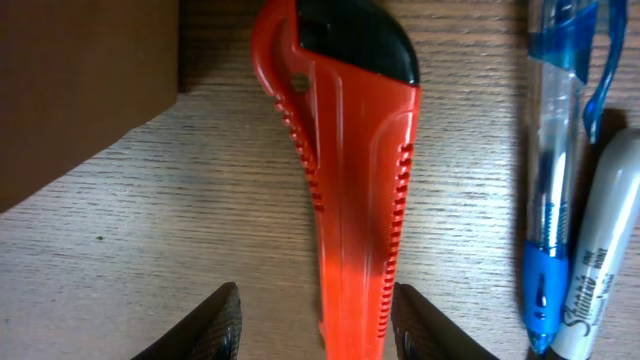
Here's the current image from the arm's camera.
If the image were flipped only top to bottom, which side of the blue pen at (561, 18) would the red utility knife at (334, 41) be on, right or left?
Left.
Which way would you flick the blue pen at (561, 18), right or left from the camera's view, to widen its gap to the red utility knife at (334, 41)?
Right.
